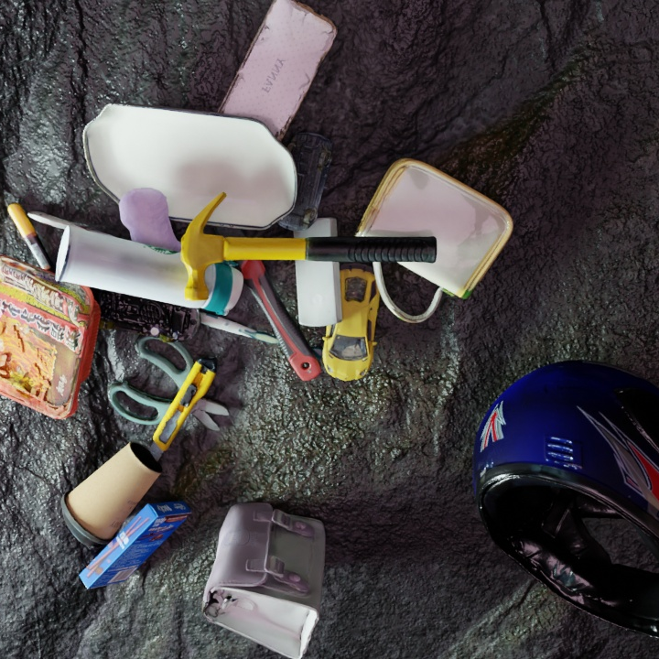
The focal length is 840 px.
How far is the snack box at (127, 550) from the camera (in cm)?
117.5
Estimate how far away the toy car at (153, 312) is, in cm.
109.8
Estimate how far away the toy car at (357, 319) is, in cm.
107.3
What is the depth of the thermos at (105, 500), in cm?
115.7
